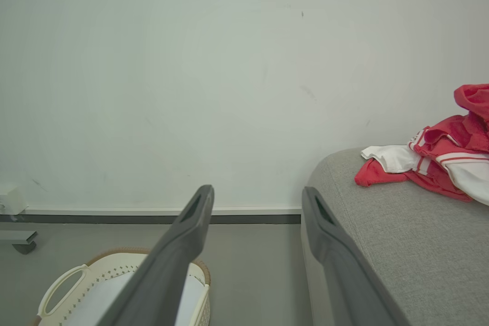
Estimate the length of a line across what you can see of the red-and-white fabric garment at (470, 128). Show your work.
Actual size ≈ 15.0 cm
Opposite edges: (452, 197), (483, 84)
Apparent size = √((483 - 452)² + (197 - 84)²) = 117 px
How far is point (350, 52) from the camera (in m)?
0.501
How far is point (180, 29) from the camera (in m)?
0.495
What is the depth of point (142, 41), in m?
0.511
